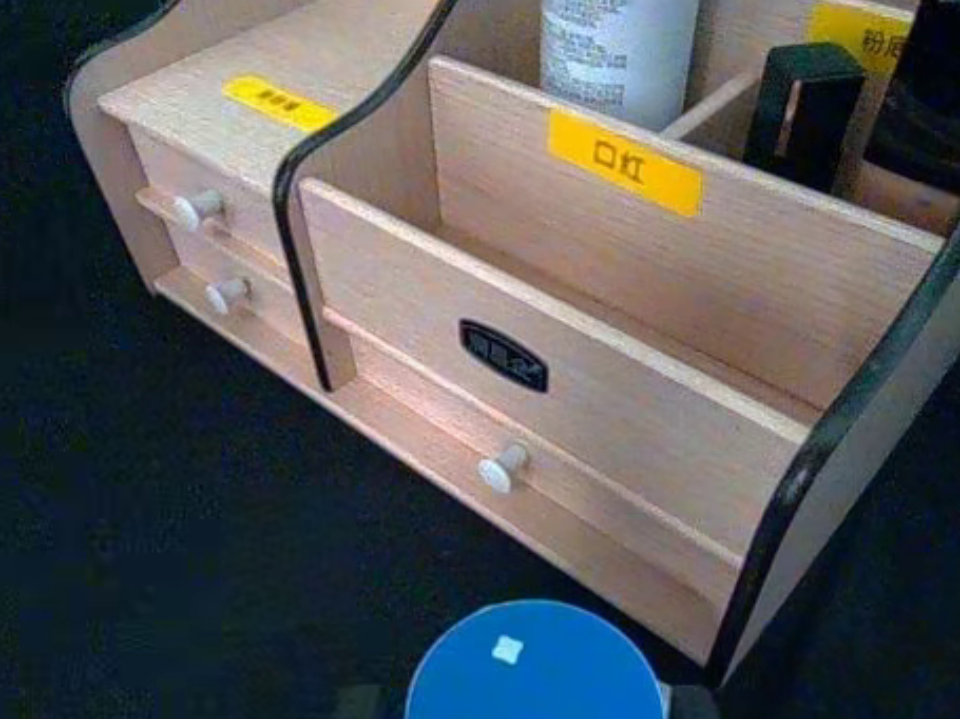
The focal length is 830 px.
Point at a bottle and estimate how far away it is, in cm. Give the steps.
Pixel: (621, 3)
Opposite edges: (543, 37), (693, 37)
Apparent size = 693 - 543 = 150 px
Real size ≈ 4.2 cm
Distance from the camera = focal length × real size / apparent size = 830 × 4.2 / 150 = 23.2 cm
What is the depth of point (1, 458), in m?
0.29
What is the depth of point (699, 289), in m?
0.24
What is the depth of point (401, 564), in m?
0.26
